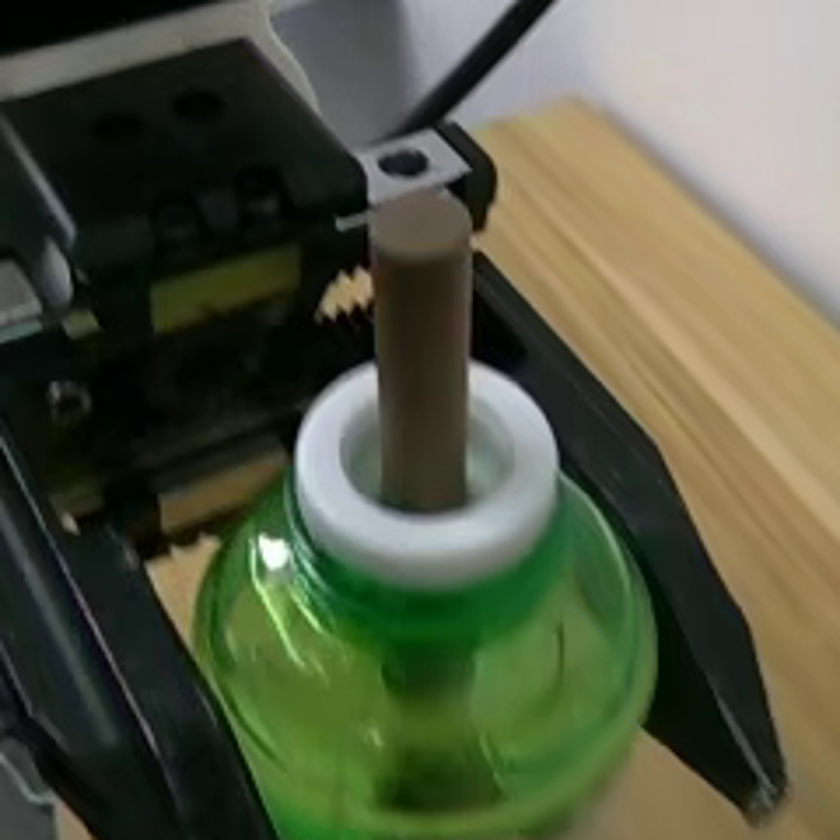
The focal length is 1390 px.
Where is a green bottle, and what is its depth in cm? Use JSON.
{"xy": [428, 680], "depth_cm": 12.0}
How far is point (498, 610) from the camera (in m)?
0.117
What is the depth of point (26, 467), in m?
0.153
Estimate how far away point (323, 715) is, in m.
0.124
